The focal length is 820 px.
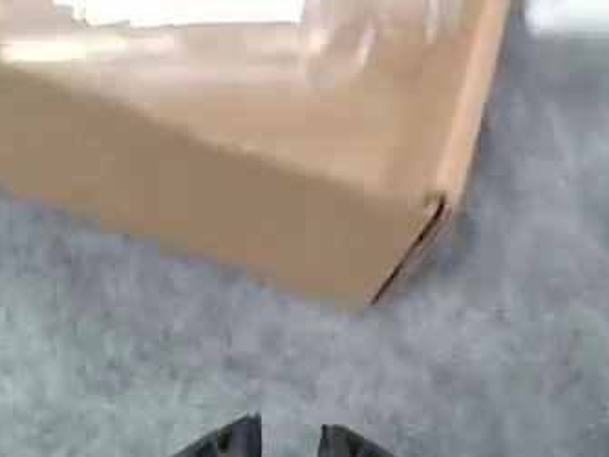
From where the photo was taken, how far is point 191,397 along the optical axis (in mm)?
168

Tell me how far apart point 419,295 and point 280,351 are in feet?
0.113

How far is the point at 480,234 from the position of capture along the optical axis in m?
0.193

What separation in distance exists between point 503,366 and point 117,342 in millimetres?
83

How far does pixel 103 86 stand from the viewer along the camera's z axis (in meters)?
0.197

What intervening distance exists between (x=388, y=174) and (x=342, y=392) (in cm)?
5.3

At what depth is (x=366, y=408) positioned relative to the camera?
0.562 ft

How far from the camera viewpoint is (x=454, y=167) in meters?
0.137

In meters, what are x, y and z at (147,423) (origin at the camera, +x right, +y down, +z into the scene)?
(-0.032, 0.039, 0.164)

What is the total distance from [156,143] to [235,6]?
7.6cm

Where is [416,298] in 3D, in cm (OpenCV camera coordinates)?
(2.5, 1.6, 18.4)

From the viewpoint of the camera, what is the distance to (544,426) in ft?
0.573

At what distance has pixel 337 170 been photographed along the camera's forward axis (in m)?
0.195

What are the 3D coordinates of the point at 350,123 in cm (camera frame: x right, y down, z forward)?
(1.1, -2.5, 20.1)

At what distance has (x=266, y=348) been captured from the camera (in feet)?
0.571

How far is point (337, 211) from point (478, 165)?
0.221 ft

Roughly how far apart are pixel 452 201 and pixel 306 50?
86mm

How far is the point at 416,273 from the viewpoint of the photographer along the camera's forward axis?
0.611ft
